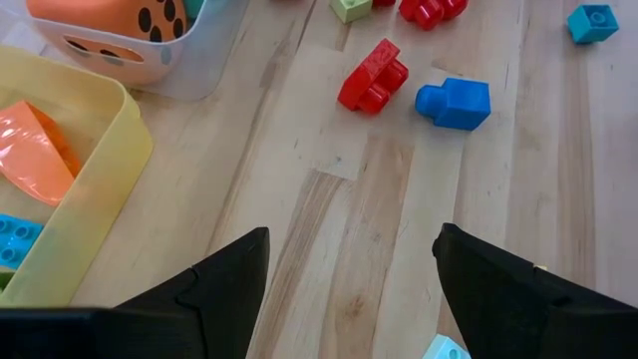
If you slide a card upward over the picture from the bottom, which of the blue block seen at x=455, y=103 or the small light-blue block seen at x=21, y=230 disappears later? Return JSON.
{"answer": "the blue block"}

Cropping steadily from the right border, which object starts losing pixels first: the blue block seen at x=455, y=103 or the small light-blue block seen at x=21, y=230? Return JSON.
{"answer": "the blue block"}

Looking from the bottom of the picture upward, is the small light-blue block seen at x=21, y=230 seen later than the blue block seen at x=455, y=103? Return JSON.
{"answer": "no"}

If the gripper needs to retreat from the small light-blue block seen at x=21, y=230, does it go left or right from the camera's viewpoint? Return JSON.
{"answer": "right"}

